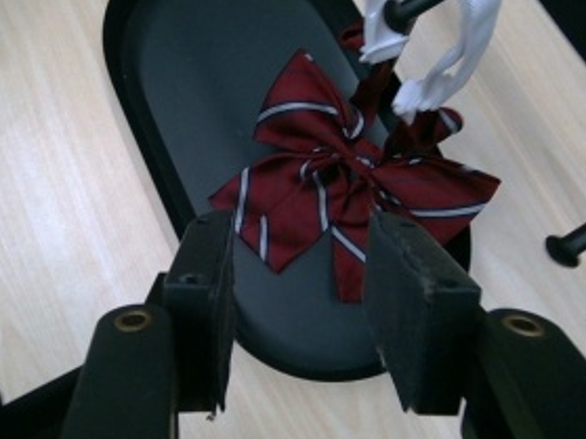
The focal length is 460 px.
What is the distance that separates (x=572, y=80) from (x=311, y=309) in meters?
0.223

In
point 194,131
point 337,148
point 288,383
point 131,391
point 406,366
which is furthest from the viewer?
point 194,131

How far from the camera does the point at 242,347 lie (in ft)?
0.895

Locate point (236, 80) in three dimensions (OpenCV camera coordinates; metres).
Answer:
(-0.038, -0.092, 0.298)

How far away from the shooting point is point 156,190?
278mm

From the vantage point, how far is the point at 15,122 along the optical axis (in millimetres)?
293

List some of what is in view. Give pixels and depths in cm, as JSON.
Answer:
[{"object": "striped maroon fabric bow", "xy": [341, 196], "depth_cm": 27.1}, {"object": "oval black tray", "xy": [158, 118], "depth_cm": 29.3}, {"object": "white strap", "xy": [484, 15], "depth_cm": 11.6}]

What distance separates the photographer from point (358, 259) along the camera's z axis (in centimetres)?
27.5

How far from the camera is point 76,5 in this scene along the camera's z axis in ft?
1.013

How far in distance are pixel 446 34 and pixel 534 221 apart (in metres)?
0.134

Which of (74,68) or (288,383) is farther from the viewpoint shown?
(74,68)

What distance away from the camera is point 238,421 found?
0.266 meters

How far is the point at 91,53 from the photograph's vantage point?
0.993 ft

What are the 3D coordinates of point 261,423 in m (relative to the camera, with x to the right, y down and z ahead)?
(-0.019, 0.118, 0.266)

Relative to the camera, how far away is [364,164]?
244mm

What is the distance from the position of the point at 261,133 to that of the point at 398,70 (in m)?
0.108

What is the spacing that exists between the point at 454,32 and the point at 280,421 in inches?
10.65

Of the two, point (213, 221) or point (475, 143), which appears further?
point (475, 143)
